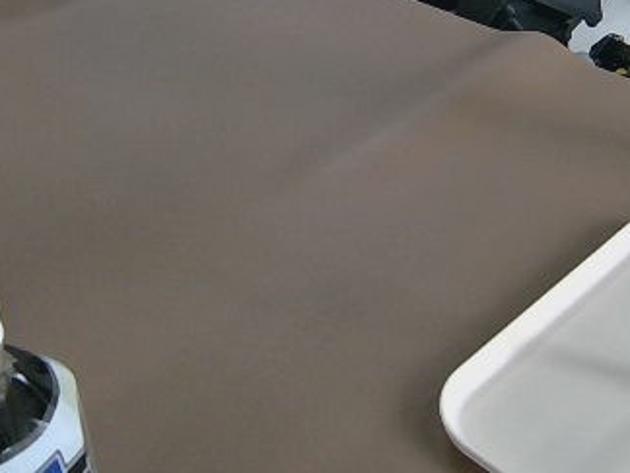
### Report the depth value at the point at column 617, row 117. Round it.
About 65 cm.

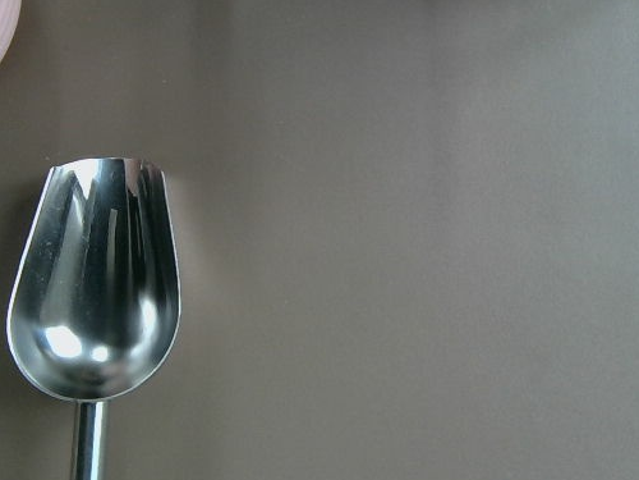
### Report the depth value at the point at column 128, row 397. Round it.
About 37 cm.

